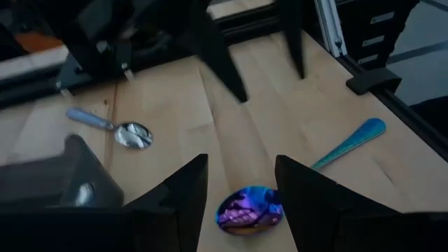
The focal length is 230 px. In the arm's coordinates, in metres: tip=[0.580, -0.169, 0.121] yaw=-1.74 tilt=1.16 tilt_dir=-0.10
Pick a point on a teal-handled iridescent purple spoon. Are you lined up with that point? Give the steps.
Teal-handled iridescent purple spoon: pixel (372, 128)
Spot straight below the gripper: (260, 246)
Gap right in the picture: about 0.131 m
Gap up in the picture: about 0.107 m
Picture right, in the arm's axes = (cos(yaw), sin(yaw)) = (cos(-1.74), sin(-1.74)) = (-0.168, -0.986)
Picture up, in the arm's axes = (-sin(yaw), cos(yaw)) = (0.986, -0.168)
Move = gap right * picture right + gap up * picture up = 0.131 * (-0.168, -0.986) + 0.107 * (0.986, -0.168) = (0.083, -0.147) m
New position = tip + move = (0.580, -0.169) + (0.083, -0.147) = (0.663, -0.316) m
Distance to move = sqrt(0.083^2 + (-0.147)^2) = 0.169 m
Lined up (within 0.02 m)? 0.169 >= 0.02, so no
